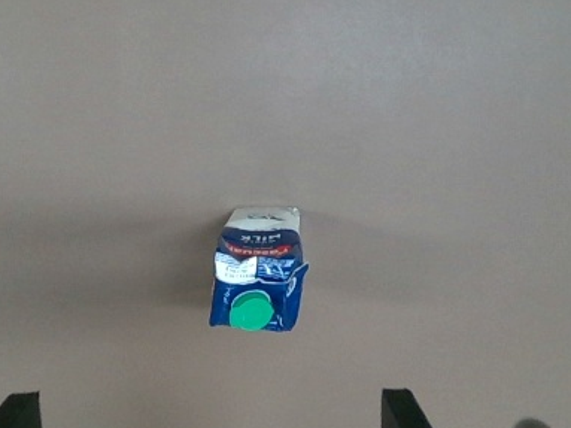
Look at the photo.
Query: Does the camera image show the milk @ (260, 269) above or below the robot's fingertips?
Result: above
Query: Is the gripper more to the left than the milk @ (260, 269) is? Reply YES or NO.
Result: YES
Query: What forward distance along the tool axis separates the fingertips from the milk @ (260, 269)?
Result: approx. 28.1 centimetres
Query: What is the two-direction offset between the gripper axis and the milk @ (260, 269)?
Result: right: 2.1 centimetres; down: 3.4 centimetres
